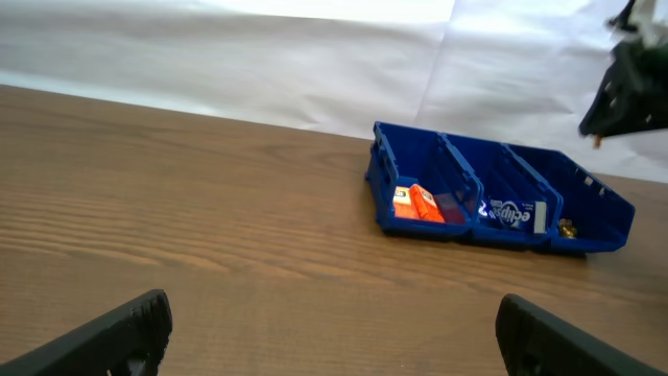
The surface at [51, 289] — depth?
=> Approx. 26.8 cm.
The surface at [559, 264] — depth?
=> Approx. 41.3 cm.
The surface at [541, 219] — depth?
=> Approx. 39.2 cm.
